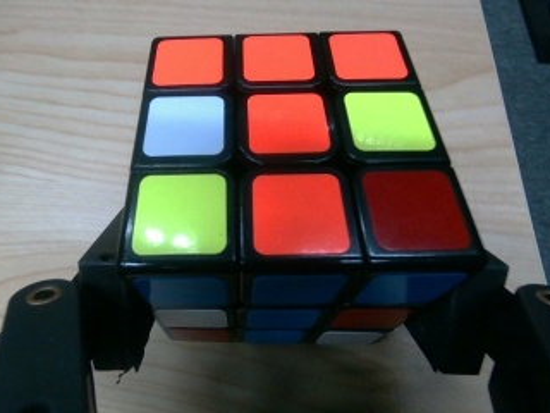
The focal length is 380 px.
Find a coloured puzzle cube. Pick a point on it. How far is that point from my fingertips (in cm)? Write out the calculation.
Where the fingertips would meet: pixel (264, 228), depth: about 11.2 cm
Coloured puzzle cube: pixel (299, 234), depth: about 5.0 cm
Forward = object depth - fingertip depth = 5.0 - 11.2 = -6.2 cm
Right of the fingertips: about 0.0 cm
Down from the fingertips: about -0.3 cm
Straight-line distance = sqrt(forward^2 + right^2 + down^2) = sqrt((-6.2)^2 + 0.0^2 + (-0.3)^2) = 6.2 cm
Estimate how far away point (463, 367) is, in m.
0.064
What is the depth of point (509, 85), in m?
1.005
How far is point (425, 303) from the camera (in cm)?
6.3
